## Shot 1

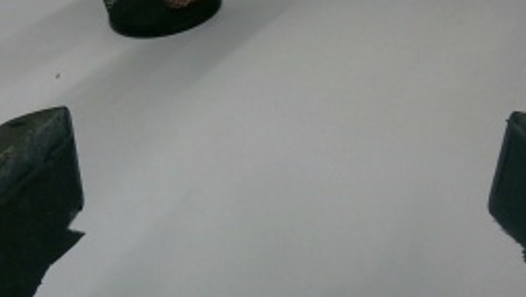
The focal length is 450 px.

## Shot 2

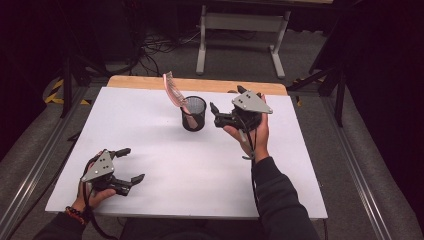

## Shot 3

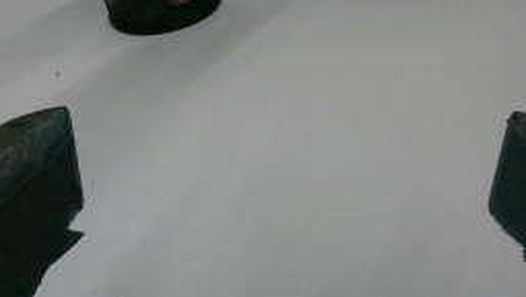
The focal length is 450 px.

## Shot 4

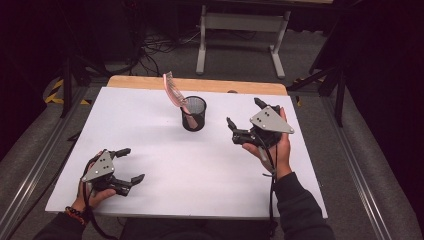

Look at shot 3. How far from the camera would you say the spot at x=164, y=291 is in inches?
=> The spot at x=164, y=291 appears at a camera distance of 6.1 inches.
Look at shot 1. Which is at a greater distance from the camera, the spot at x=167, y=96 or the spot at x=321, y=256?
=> In terms of distance to the camera, between the spot at x=167, y=96 and the spot at x=321, y=256 the larger belongs to the spot at x=167, y=96.
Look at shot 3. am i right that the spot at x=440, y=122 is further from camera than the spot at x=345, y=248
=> yes
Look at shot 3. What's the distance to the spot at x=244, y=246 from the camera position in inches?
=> The picture puts the spot at x=244, y=246 at a depth of 6.5 inches.
